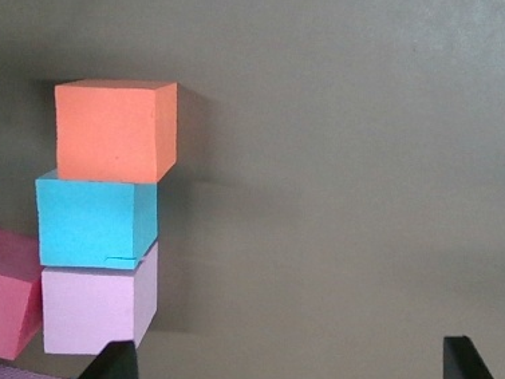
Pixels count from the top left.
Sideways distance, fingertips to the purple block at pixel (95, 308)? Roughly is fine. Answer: 5 inches left
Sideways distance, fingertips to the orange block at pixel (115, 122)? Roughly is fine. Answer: 5 inches left
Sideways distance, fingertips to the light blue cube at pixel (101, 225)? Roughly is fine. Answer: 5 inches left
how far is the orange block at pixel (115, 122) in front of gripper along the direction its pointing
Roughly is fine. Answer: 6 inches
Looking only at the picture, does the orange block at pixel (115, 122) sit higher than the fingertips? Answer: Yes
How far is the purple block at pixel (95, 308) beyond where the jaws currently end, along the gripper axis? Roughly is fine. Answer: 7 inches
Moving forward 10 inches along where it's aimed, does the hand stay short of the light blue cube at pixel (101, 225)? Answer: No
